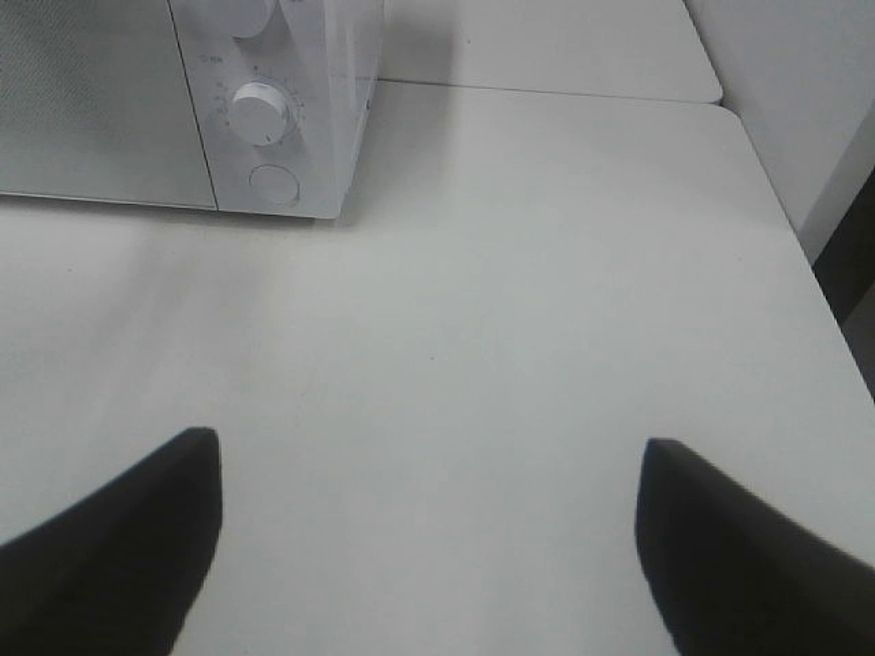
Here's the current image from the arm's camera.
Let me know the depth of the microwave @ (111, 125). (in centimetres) That's 47.0 centimetres.
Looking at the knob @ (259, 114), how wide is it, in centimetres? Best guess: 3.8 centimetres.
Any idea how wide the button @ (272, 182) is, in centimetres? 3.6 centimetres, roughly.
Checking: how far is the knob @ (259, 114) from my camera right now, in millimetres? Somewhere near 440 millimetres.
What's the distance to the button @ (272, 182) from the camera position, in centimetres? It's 49.6 centimetres away.
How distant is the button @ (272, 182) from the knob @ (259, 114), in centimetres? Best guess: 6.6 centimetres.
